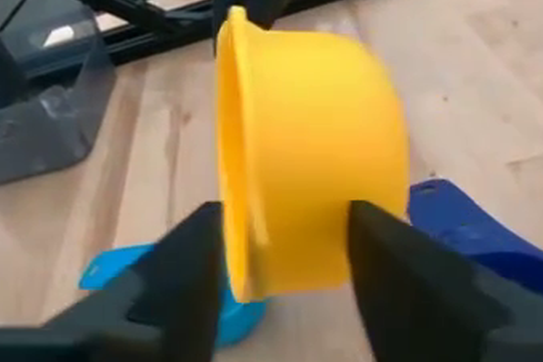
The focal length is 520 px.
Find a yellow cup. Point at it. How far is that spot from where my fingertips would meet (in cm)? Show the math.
Where the fingertips would meet: at (283, 220), depth: about 10.9 cm
Yellow cup: at (311, 120), depth: about 11.1 cm
Forward = object depth - fingertip depth = 11.1 - 10.9 = 0.2 cm
Right of the fingertips: about 0.6 cm
Down from the fingertips: about -2.1 cm
Total distance = sqrt(forward^2 + right^2 + down^2) = sqrt(0.2^2 + 0.6^2 + (-2.1)^2) = 2.2 cm
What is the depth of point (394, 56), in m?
0.463
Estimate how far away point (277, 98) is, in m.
0.112
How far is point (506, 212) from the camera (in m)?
0.305
